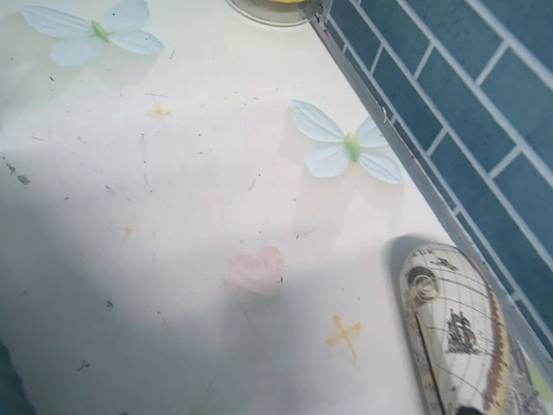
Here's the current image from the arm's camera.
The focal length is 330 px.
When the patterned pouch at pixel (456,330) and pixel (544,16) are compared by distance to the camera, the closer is the patterned pouch at pixel (456,330).
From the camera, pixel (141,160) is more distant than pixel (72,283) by 0.058 meters.
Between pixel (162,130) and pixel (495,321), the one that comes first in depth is pixel (495,321).
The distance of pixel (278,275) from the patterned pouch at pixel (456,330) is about 0.109 meters.
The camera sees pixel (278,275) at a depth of 0.213 meters.
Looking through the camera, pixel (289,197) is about 0.251 meters away.
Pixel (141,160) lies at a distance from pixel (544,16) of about 0.300 meters.
